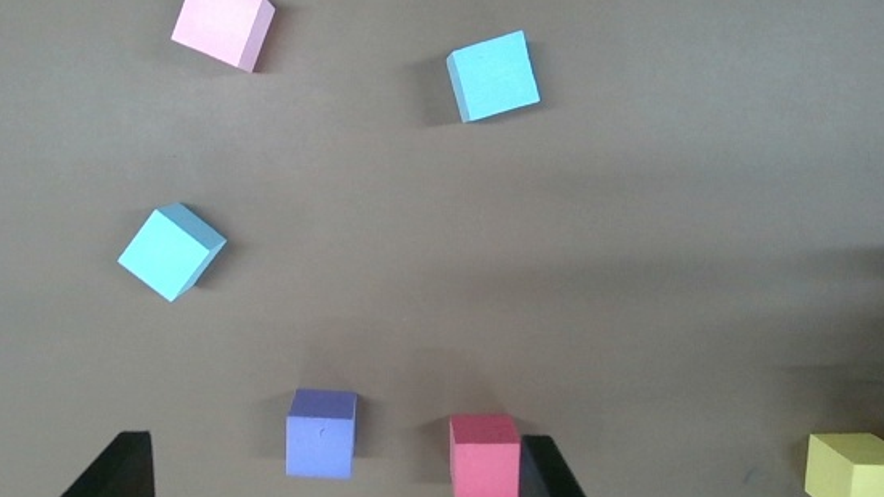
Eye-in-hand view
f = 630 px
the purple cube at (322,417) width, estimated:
62 mm
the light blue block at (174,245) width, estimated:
65 mm
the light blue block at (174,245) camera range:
545 mm
